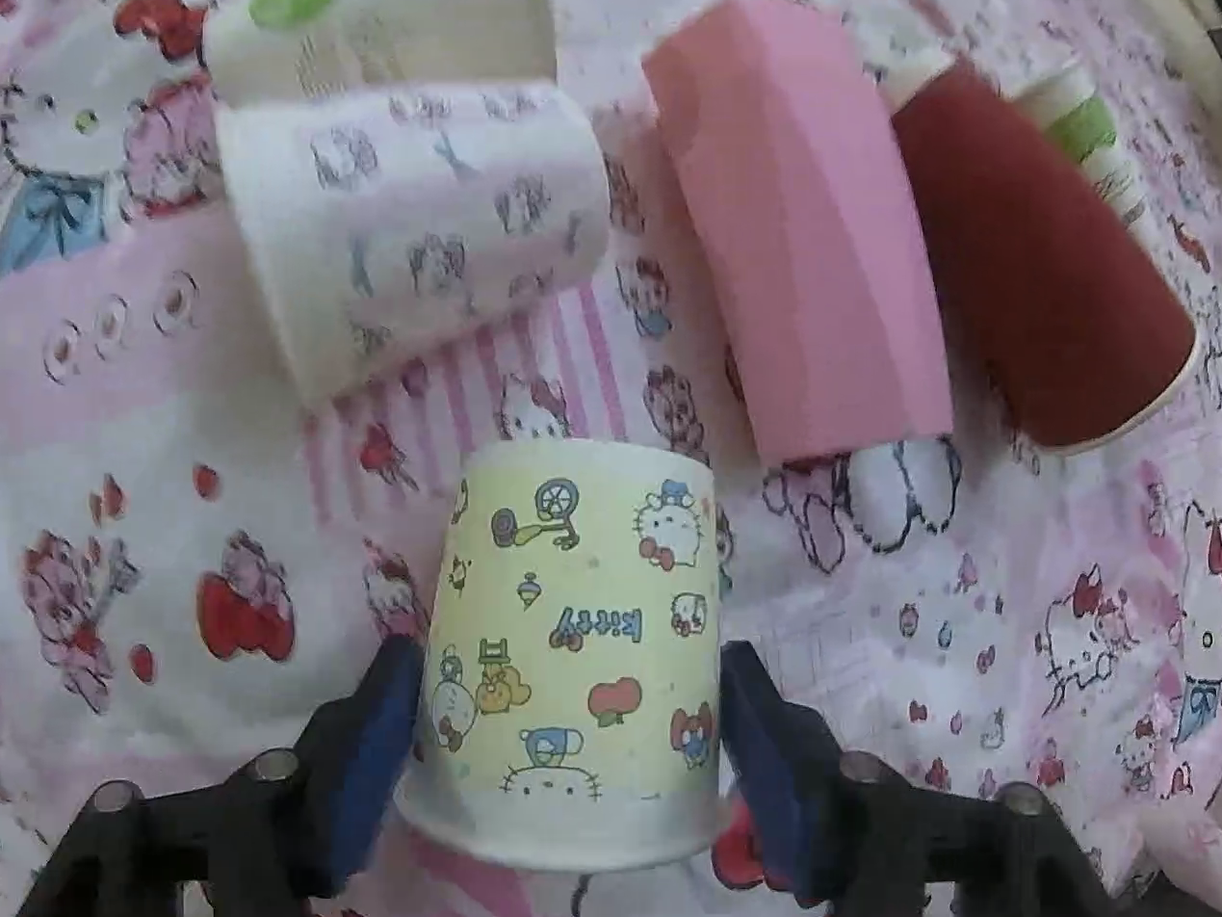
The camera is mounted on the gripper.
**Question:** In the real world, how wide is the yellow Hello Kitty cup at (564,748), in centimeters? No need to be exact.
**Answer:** Side to side, the width of the yellow Hello Kitty cup at (564,748) is about 5 cm.

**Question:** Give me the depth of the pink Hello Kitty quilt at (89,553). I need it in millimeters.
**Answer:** The z-distance from the camera to the pink Hello Kitty quilt at (89,553) is 124 mm.

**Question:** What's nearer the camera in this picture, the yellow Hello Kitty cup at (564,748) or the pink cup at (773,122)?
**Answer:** Of the pink cup at (773,122) and the yellow Hello Kitty cup at (564,748), the one nearer the lens is the yellow Hello Kitty cup.

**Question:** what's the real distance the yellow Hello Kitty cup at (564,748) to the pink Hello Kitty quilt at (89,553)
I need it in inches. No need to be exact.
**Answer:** The real-world distance between the yellow Hello Kitty cup at (564,748) and the pink Hello Kitty quilt at (89,553) is approximately 5 in.

